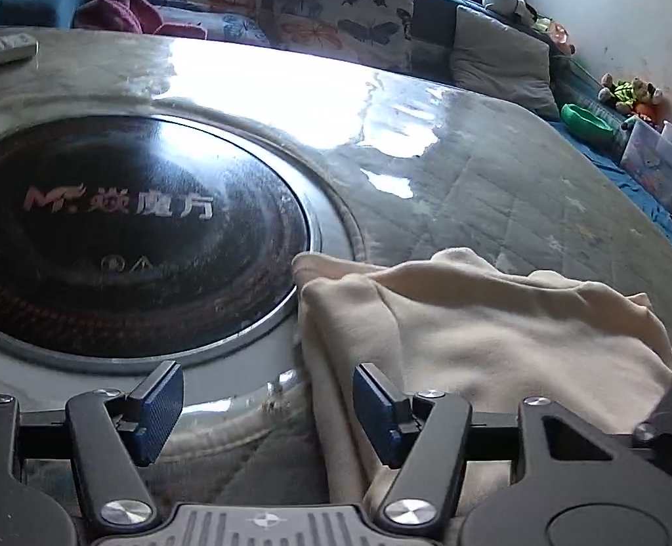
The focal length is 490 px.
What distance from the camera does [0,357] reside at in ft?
0.541

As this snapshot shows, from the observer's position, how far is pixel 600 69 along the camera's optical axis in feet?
7.313

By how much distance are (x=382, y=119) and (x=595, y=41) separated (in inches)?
98.97

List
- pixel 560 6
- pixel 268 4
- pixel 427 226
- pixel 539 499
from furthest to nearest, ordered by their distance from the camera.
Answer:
pixel 560 6 > pixel 268 4 > pixel 427 226 > pixel 539 499

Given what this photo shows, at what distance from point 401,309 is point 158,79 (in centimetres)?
32.3

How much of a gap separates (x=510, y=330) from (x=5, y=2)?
129.1cm

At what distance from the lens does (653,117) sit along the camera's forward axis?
75.64 inches

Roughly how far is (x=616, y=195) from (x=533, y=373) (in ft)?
1.586

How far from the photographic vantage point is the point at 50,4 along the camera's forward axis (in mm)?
929

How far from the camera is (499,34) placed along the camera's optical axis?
2.010m

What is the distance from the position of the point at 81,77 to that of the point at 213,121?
135mm

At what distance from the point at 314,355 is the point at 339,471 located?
58mm

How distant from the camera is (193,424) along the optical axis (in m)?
0.177

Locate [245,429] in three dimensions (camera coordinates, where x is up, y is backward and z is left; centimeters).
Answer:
(-6.2, -18.3, 3.4)

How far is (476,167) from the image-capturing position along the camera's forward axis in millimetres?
460

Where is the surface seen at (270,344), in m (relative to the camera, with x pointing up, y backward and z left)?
(-0.033, -0.223, 0.030)

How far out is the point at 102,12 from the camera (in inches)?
46.50

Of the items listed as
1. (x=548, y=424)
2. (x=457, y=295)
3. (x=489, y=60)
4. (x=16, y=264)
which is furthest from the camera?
(x=489, y=60)

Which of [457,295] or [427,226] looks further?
[427,226]

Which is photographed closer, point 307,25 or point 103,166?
point 103,166

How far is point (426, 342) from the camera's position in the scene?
0.221m

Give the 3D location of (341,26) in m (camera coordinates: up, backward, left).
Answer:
(0.949, -1.732, -0.044)

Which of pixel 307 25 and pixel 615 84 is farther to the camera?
pixel 615 84
